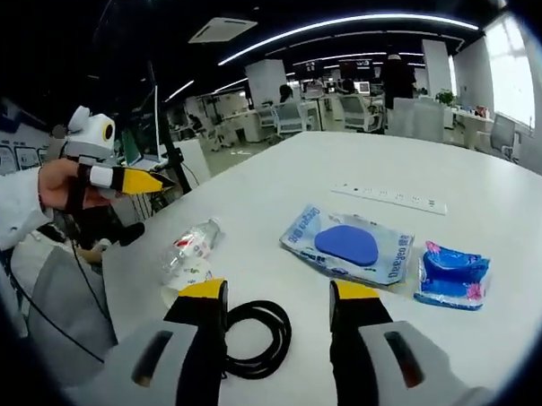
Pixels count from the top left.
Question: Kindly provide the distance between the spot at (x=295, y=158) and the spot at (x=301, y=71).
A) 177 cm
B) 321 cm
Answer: B) 321 cm

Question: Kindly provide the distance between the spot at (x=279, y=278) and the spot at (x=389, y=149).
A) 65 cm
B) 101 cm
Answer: A) 65 cm

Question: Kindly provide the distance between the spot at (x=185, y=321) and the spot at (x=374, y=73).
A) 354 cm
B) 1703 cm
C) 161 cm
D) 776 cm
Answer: A) 354 cm

